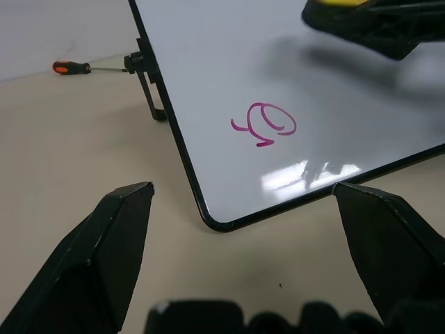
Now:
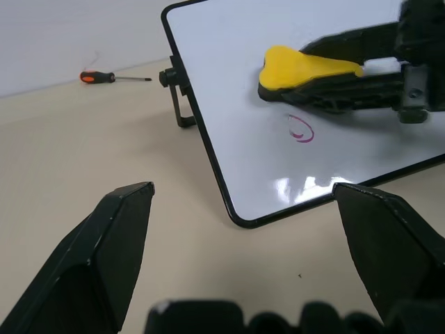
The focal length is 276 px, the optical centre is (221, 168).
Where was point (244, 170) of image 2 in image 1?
[219, 167]
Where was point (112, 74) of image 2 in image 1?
[87, 64]
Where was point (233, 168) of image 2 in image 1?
[207, 165]
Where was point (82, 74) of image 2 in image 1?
[55, 64]
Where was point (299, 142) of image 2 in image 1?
[280, 135]
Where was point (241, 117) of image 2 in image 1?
[216, 108]
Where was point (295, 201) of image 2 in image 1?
[276, 201]
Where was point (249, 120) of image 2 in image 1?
[226, 111]
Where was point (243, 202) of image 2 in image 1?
[219, 202]
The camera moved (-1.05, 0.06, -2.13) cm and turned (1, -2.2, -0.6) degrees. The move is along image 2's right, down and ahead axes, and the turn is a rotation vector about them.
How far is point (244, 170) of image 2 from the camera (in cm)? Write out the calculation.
In image 1: (219, 167)
Lens distortion: small
Without the rotation = (219, 167) rotated by (-1, 2.2, 0.6) degrees = (230, 172)
Shift in x = 230 − 244 = -14 px
Pixels from centre = 230 − 221 = 9 px
Depth = (focal length × move right − pixels from centre × move ahead) ÷ shift = (276 × (-1.05) − 9 × (-2.13)) ÷ (-14) = (-289.8 − (-19.17)) ÷ (-14) = -270.63 ÷ (-14) = 19.3 cm
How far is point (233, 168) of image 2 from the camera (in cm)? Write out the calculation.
In image 1: (207, 165)
Lens distortion: small
Without the rotation = (207, 165) rotated by (-1, 2.2, 0.6) degrees = (218, 170)
Shift in x = 218 − 233 = -15 px
Pixels from centre = 218 − 221 = -3 px
Depth = (focal length × move right − pixels from centre × move ahead) ÷ shift = (276 × (-1.05) − (-3) × (-2.13)) ÷ (-15) = (-289.8 − 6.39) ÷ (-15) = -296.19 ÷ (-15) = 19.7 cm
